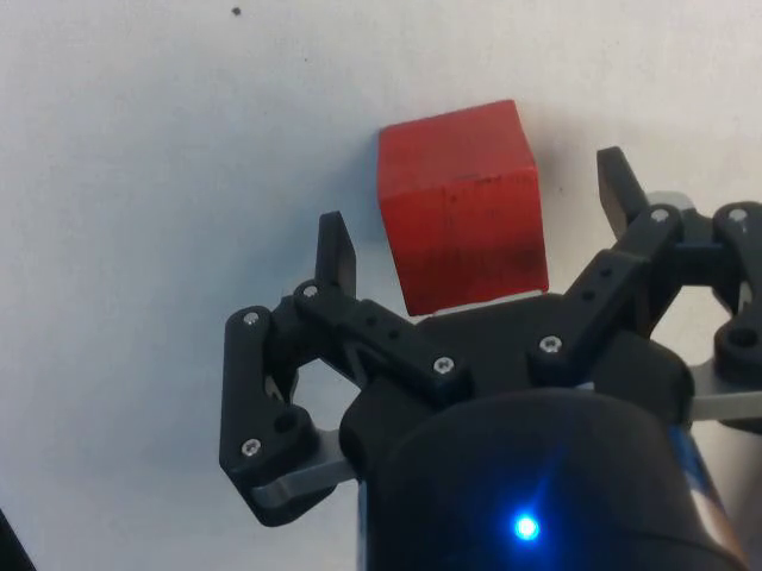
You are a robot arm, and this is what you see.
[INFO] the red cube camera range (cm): 21.6
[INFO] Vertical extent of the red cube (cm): 5.4
